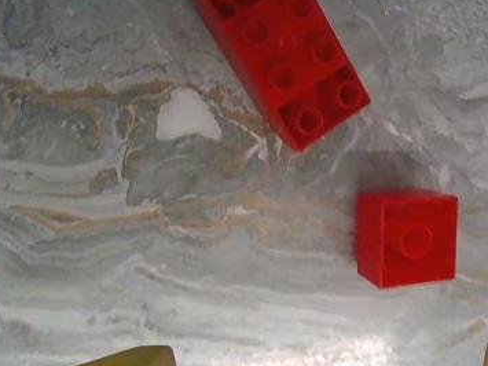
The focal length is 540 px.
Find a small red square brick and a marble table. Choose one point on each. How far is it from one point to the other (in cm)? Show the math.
Small red square brick: pixel (408, 237), depth ≈ 19.3 cm
Marble table: pixel (40, 255), depth ≈ 17.1 cm
Gap in the image plane ≈ 12.1 cm
Depth gap = 19.3 - 17.1 = 2.2 cm
Total distance = √(gap in the image plane² + depth gap²) = √(12.1² + 2.2²) = 12.3 cm
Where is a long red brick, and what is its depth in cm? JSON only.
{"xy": [279, 40], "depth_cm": 17.1}
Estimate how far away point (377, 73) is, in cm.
20.5
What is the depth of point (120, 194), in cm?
17.7
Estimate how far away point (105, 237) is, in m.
0.177
